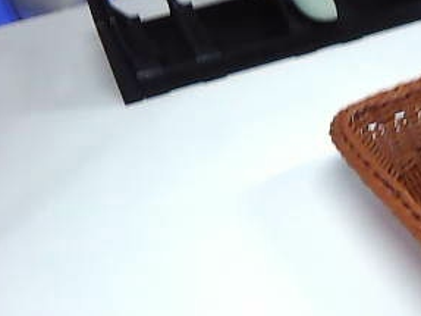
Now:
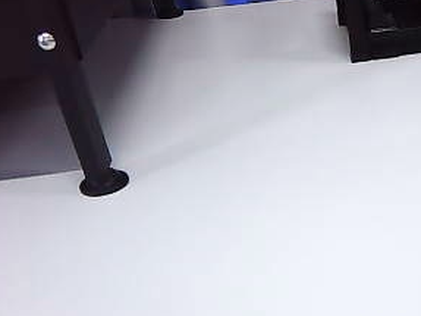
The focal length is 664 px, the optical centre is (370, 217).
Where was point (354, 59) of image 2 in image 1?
[126, 100]
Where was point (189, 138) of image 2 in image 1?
out of view
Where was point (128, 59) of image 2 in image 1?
out of view
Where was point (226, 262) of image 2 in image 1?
out of view
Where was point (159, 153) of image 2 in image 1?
out of view
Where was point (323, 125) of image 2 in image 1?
[107, 194]
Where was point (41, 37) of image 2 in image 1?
out of view
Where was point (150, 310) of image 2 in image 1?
out of view
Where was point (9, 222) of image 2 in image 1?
out of view
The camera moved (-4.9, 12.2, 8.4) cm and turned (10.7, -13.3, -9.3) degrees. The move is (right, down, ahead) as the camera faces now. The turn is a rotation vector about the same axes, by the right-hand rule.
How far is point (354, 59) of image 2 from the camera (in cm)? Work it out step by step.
Match in image 1: (126, 100)
Lens distortion: small
Without the rotation = (126, 100) rotated by (-10.7, 13.3, 9.3) degrees = (303, 205)
Disparity in y = 205 - 59 = 146 px
Pixels from centre = 205 - 217 = -12 px
Depth = (focal length * move down - pixels from centre * move ahead) / disparity = (664 * 12.2 - (-12) * 8.4) / 146 = (8100.8 - (-100.8)) / 146 = 8201.6 / 146 = 56.2 cm
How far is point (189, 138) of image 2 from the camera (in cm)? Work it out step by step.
Match in image 1: out of view, so can't triangulate
Estimated depth: about 46.0 cm
